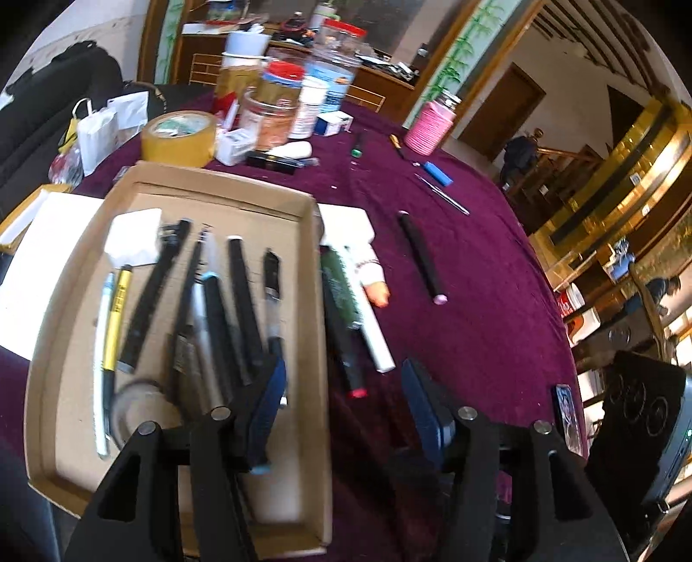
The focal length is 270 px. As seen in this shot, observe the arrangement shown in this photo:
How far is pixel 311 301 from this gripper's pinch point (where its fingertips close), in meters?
0.083

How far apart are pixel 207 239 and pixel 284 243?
78 mm

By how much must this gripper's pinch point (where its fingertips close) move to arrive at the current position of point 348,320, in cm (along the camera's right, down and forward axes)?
(0.4, -0.8, 10.3)

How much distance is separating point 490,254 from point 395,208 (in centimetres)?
21.5

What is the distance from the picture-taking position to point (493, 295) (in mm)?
379

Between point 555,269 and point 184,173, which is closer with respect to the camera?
point 184,173

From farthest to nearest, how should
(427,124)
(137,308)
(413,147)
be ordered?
1. (413,147)
2. (427,124)
3. (137,308)

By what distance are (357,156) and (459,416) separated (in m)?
0.464

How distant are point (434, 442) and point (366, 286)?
0.196 m

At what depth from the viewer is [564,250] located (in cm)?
162.6

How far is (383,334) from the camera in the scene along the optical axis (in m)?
0.256

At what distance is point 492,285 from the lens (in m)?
0.393

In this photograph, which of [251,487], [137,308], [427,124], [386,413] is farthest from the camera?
[427,124]

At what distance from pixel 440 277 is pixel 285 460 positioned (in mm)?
290

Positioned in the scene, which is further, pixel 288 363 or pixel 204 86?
pixel 204 86

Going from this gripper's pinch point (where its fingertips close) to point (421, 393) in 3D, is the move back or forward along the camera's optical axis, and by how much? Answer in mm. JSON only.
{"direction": "back", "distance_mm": 42}

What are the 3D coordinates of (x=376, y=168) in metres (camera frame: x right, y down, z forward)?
(0.058, -0.224, 0.446)

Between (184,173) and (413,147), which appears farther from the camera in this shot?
(413,147)

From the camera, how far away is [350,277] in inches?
10.23

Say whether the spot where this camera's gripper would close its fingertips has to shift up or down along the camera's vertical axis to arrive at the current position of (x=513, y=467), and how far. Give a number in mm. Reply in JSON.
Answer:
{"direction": "down", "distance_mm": 22}

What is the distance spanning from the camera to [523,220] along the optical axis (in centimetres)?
250.0

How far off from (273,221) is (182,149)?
0.156m

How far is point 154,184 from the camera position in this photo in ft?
0.705

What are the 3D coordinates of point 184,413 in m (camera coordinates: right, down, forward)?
(-0.100, 0.077, 0.132)

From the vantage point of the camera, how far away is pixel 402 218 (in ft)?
1.202

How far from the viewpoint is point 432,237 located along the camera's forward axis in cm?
38.9

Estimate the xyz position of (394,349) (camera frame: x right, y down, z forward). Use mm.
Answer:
(49, 58, 252)
